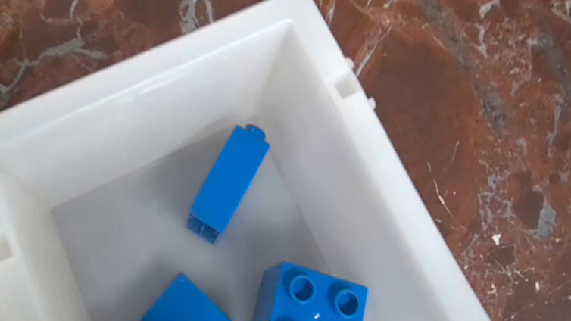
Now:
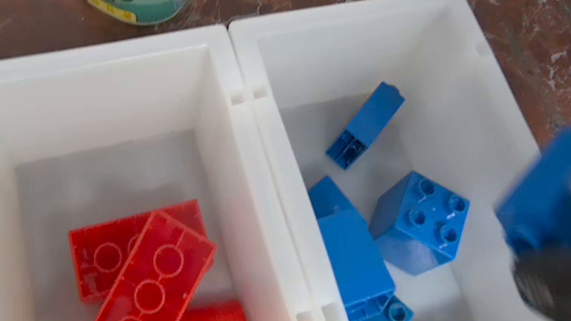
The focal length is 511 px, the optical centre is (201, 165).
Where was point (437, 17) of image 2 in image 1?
[281, 40]
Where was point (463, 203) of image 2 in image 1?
[356, 295]
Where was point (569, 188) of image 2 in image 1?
moved
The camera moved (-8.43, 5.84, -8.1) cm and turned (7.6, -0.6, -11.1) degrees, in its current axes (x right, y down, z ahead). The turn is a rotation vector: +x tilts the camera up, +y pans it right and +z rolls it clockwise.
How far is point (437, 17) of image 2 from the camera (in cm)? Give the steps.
Match in image 1: (281, 40)
Lens distortion: small, but non-square pixels can throw off triangulation
Estimated depth: about 25.4 cm
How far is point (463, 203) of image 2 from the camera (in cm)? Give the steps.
Match in image 1: (356, 295)
Lens distortion: small, but non-square pixels can throw off triangulation
Estimated depth: about 24.8 cm
